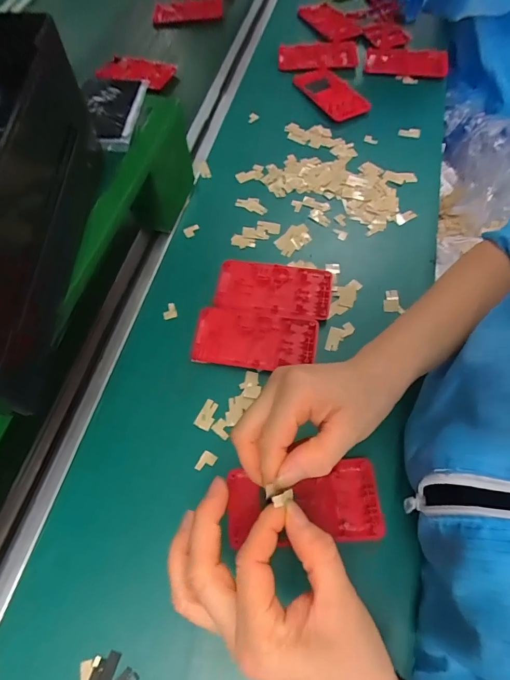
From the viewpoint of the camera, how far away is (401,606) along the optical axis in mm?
310

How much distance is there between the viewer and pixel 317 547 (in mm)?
200

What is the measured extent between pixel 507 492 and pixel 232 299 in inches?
11.64

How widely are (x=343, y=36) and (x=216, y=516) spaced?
764 mm

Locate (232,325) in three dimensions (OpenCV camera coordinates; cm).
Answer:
(-2.3, -1.5, 40.2)

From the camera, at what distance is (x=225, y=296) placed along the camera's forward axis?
0.42 meters

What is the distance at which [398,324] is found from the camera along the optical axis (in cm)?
30.8

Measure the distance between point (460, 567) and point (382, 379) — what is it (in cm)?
11.5

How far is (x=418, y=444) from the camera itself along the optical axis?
0.31 meters

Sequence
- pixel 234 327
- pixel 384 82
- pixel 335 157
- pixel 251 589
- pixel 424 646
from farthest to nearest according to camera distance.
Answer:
1. pixel 384 82
2. pixel 335 157
3. pixel 234 327
4. pixel 424 646
5. pixel 251 589

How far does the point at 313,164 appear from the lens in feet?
1.69

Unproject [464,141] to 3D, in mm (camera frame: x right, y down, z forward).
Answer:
(411, -389, 765)

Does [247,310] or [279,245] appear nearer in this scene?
[247,310]

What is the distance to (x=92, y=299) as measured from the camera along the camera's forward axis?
1.562ft

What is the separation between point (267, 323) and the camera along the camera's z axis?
1.318ft

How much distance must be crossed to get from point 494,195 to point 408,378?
2.092ft

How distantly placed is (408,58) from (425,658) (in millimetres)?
753

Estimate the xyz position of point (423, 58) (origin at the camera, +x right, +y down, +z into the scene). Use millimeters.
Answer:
(256, -429, 594)

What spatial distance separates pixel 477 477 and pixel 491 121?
79.7cm

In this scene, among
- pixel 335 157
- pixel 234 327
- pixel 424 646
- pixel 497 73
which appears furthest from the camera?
pixel 497 73

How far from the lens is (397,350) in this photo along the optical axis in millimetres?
286

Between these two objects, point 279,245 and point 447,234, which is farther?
point 447,234

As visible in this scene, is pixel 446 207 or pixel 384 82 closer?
pixel 384 82
